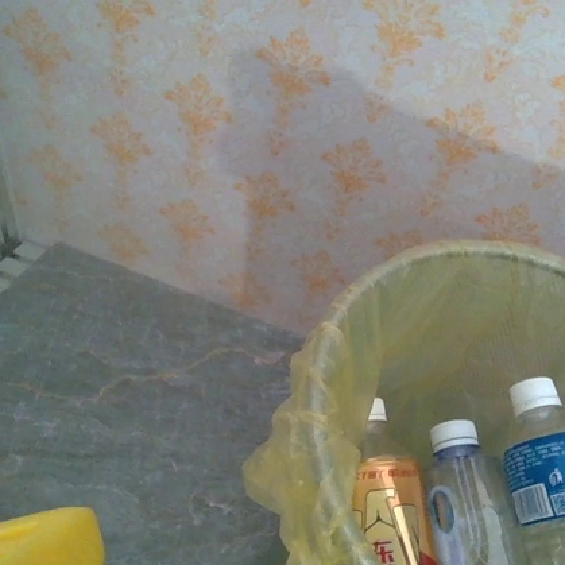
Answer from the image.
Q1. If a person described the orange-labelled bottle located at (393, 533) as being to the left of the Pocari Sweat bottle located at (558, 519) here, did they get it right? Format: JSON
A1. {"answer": "yes"}

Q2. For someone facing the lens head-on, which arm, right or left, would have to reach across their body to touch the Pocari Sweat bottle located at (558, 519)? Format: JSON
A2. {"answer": "right"}

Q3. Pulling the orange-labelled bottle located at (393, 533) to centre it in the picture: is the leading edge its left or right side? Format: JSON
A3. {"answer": "left"}

